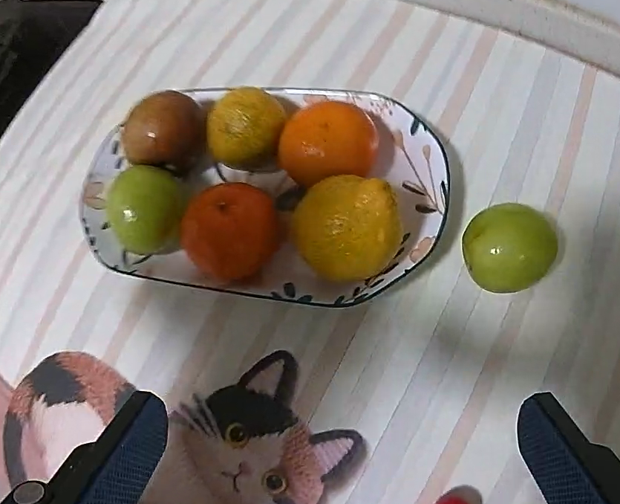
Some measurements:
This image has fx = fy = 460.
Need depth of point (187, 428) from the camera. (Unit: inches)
11.3 in.
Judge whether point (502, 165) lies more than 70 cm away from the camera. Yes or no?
No.
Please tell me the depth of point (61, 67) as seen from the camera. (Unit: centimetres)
45.7 cm.
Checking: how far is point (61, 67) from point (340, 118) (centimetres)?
38.7 cm.
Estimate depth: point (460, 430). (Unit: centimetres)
25.4 cm.
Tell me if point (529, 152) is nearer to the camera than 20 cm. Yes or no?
No.
